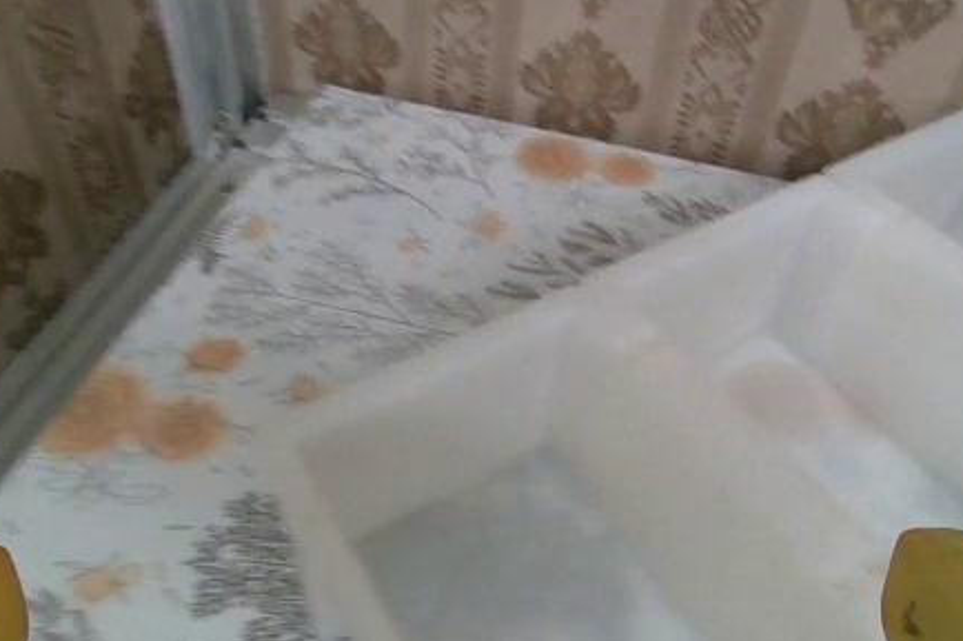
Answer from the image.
Which way, and how far, should the hand shift sideways to be centered on the white tray @ (606, 375)?
Options: 54 millimetres to the left | 54 millimetres to the right
=> 54 millimetres to the right
Compute the distance along the gripper's forward axis from the finger tips to the white tray @ (606, 375).
Options: 88 millimetres | 170 millimetres
=> 170 millimetres
